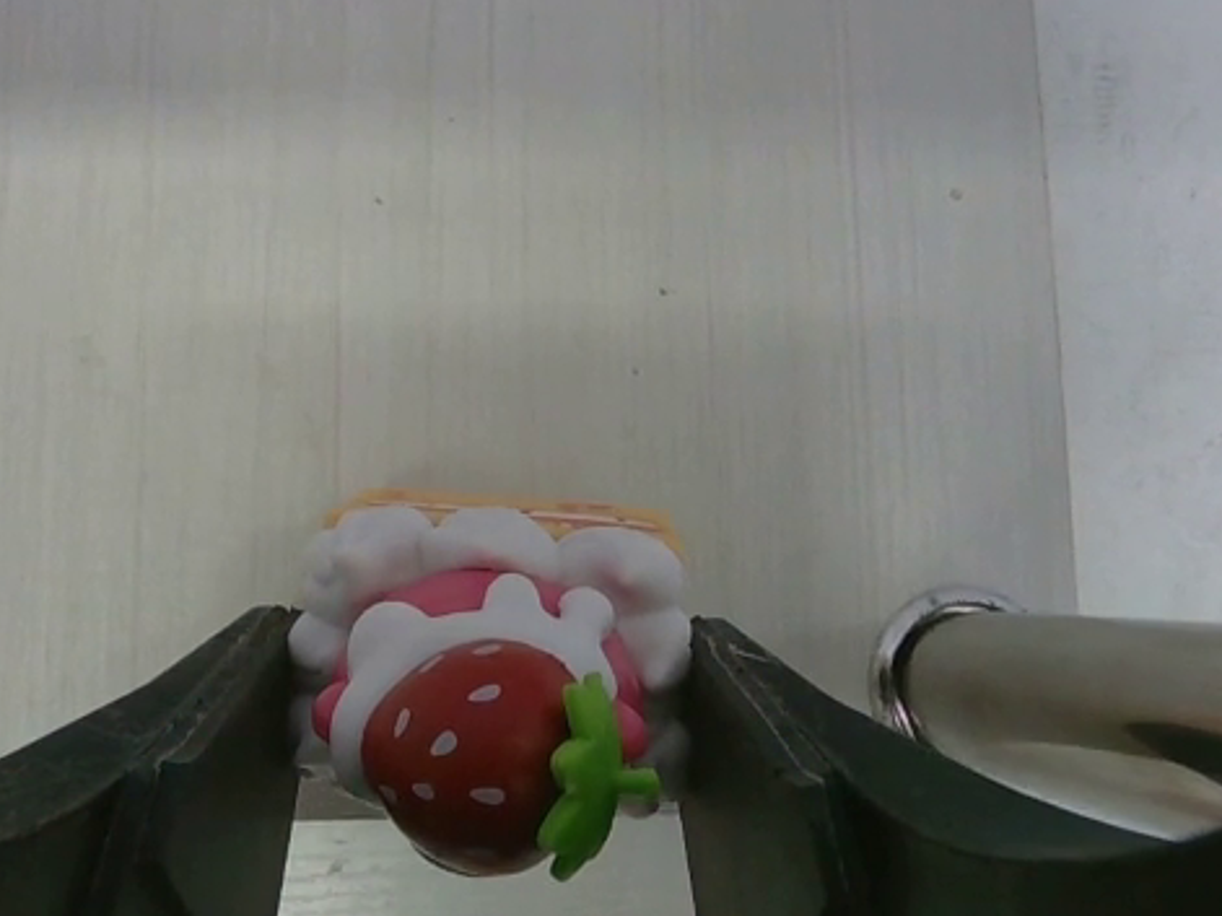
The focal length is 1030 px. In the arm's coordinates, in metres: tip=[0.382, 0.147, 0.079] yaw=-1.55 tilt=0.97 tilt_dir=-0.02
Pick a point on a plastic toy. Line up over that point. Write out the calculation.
Plastic toy: at (478, 688)
Where the gripper would land: (472, 591)
Offset right in the picture ~ -0.001 m
Offset up in the picture ~ -0.009 m
Picture right, in the arm's axes = (cos(yaw), sin(yaw)) = (cos(-1.55), sin(-1.55)) = (0.021, -1.000)
Picture up, in the arm's axes = (-sin(yaw), cos(yaw)) = (1.000, 0.021)
Move = offset right * picture right + offset up * picture up = -0.001 * (0.021, -1.000) + (-0.009) * (1.000, 0.021) = (-0.009, 0.001) m
Goal = tip + move = (0.382, 0.147) + (-0.009, 0.001) = (0.373, 0.148) m
Length of the move = sqrt((-0.009)**2 + 0.001**2) = 0.009 m
Lined up before the move (within 0.02 m)? 0.009 < 0.02, so yes
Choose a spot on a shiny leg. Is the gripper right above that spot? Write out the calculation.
Shiny leg: at (1122, 701)
Where the gripper would land: (472, 591)
Offset right in the picture ~ 0.070 m
Offset up in the picture ~ -0.011 m
Picture right, in the arm's axes = (cos(yaw), sin(yaw)) = (cos(-1.55), sin(-1.55)) = (0.021, -1.000)
Picture up, in the arm's axes = (-sin(yaw), cos(yaw)) = (1.000, 0.021)
Move = offset right * picture right + offset up * picture up = 0.070 * (0.021, -1.000) + (-0.011) * (1.000, 0.021) = (-0.010, -0.070) m
Goal = tip + move = (0.382, 0.147) + (-0.010, -0.070) = (0.372, 0.077) m
Length of the move = sqrt((-0.010)**2 + (-0.070)**2) = 0.071 m
Lined up (within 0.02 m)? 0.071 >= 0.02, so no
